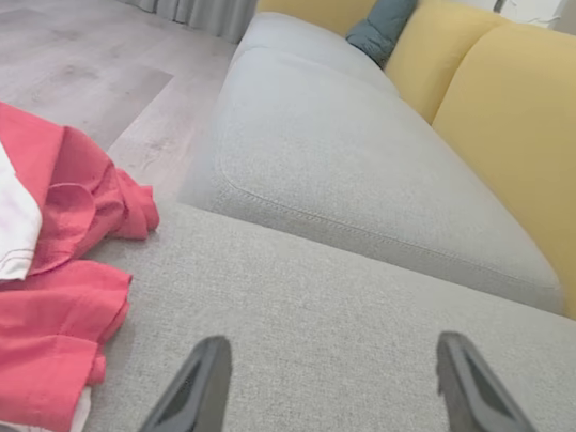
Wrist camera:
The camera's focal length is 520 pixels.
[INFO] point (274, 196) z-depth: 26.0in
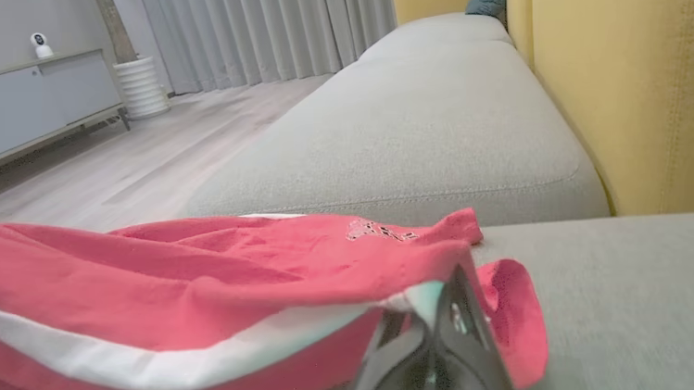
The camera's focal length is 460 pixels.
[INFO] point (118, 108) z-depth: 125.1in
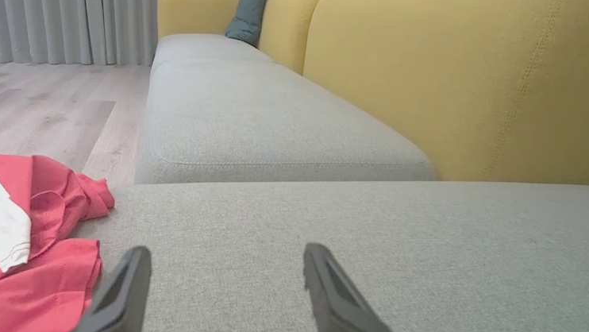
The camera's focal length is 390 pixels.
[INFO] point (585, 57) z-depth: 27.5in
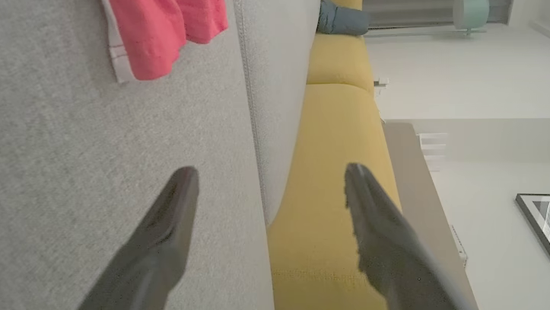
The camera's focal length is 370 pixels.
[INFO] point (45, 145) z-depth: 5.5in
